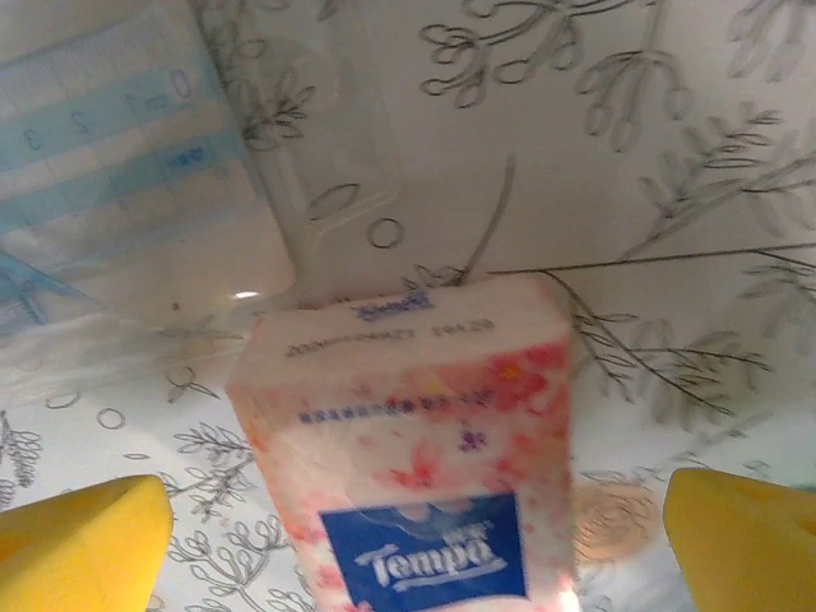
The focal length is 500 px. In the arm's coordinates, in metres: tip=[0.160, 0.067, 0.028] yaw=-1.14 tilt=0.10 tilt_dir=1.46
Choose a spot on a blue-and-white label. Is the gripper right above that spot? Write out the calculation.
Blue-and-white label: at (437, 553)
Going straight down, the gripper lands at: (418, 495)
Error right in the picture ≈ 0.004 m
Error up in the picture ≈ -0.003 m
Picture right, in the arm's axes = (cos(yaw), sin(yaw)) = (cos(-1.14), sin(-1.14)) = (0.418, -0.909)
Picture up, in the arm's axes = (-sin(yaw), cos(yaw)) = (0.909, 0.418)
Move = error right × picture right + error up × picture up = 0.004 × (0.418, -0.909) + (-0.003) × (0.909, 0.418) = (-0.001, -0.005) m
Target = tip + move = (0.160, 0.067) + (-0.001, -0.005) = (0.159, 0.062) m
Distance to move = √((-0.001)² + (-0.005)²) = 0.005 m
Lined up (within 0.02 m)? 0.005 < 0.02, so yes
